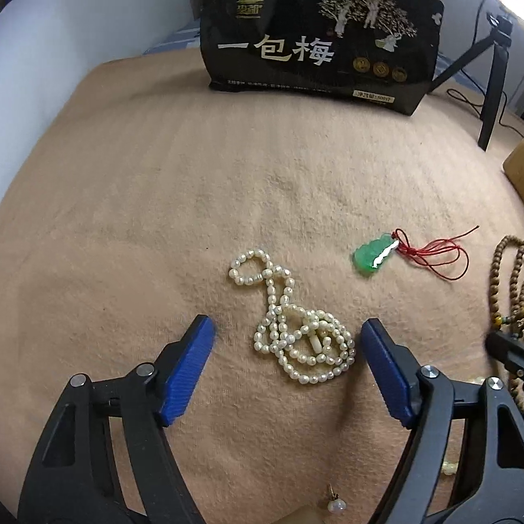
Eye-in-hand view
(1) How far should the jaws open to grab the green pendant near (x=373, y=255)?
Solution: 1.5cm.
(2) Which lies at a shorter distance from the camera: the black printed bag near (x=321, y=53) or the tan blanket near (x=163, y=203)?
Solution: The tan blanket.
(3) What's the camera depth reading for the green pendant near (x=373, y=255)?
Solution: 13.5cm.
